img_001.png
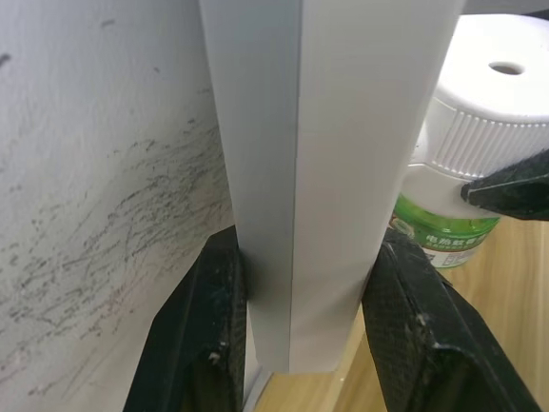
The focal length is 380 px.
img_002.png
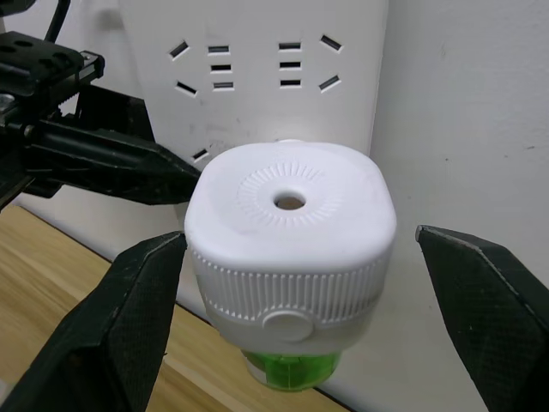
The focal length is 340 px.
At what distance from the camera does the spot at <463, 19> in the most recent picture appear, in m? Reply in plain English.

It's 0.144 meters away.

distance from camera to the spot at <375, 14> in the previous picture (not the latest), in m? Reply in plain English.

About 0.045 meters from the camera.

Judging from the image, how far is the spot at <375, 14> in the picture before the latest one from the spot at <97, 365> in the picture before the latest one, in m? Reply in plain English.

0.107 meters

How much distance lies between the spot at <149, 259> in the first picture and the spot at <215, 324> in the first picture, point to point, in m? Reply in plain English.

I get 0.046 meters.

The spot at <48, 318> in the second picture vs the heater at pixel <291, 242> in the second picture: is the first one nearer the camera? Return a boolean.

false

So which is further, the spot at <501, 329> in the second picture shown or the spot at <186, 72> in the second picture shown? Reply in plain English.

I think the spot at <186, 72> in the second picture shown.

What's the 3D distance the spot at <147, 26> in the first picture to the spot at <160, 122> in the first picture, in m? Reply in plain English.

0.020 meters or so.

